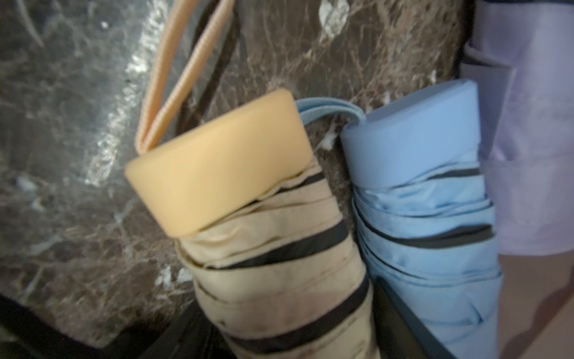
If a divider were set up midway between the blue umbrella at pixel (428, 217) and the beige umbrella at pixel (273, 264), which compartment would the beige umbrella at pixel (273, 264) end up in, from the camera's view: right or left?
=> left
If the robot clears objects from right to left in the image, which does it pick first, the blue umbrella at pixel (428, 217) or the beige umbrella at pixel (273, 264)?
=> the blue umbrella
